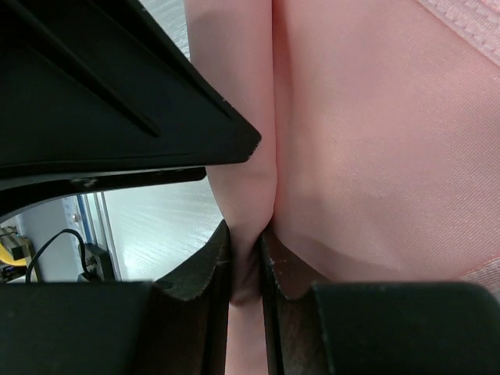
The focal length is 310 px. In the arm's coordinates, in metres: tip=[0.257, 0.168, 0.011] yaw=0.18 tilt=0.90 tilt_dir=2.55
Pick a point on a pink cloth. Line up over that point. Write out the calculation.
Pink cloth: at (370, 98)
Spot straight below the gripper: (255, 225)
Offset right in the picture ≈ 0.053 m
Offset up in the picture ≈ 0.062 m
Picture right, in the arm's axes = (cos(yaw), sin(yaw)) = (cos(0.18), sin(0.18)) = (0.984, 0.179)
Picture up, in the arm's axes = (-sin(yaw), cos(yaw)) = (-0.179, 0.984)
Move = offset right * picture right + offset up * picture up = 0.053 * (0.984, 0.179) + 0.062 * (-0.179, 0.984) = (0.041, 0.070) m
New position = tip + move = (0.257, 0.168) + (0.041, 0.070) = (0.298, 0.238) m
Distance to move = sqrt(0.041^2 + 0.070^2) = 0.081 m
Already lined up (within 0.02 m)? 0.081 >= 0.02, so no
